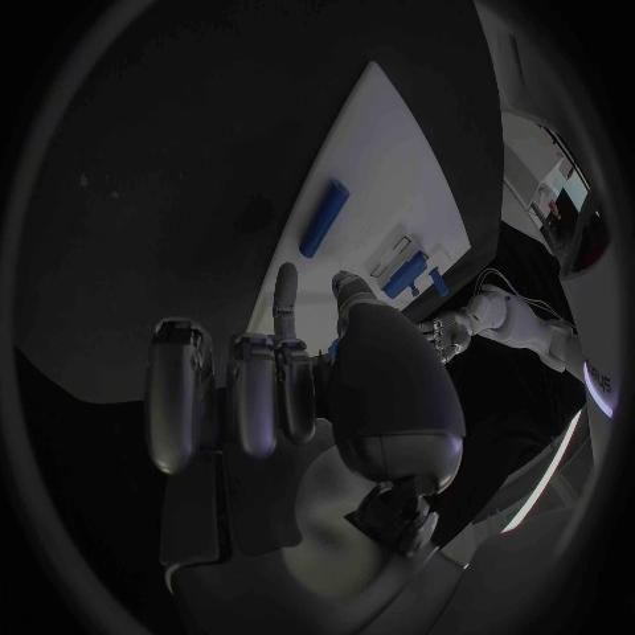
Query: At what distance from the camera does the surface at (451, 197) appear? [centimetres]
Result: 15.3 centimetres
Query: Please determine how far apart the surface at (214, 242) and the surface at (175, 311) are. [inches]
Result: 3.2 inches
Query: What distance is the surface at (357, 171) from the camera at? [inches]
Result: 4.1 inches
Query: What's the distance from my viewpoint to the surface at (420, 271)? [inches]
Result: 7.5 inches
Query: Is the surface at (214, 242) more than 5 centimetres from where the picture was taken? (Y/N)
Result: Y
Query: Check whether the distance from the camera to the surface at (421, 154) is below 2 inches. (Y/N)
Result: N
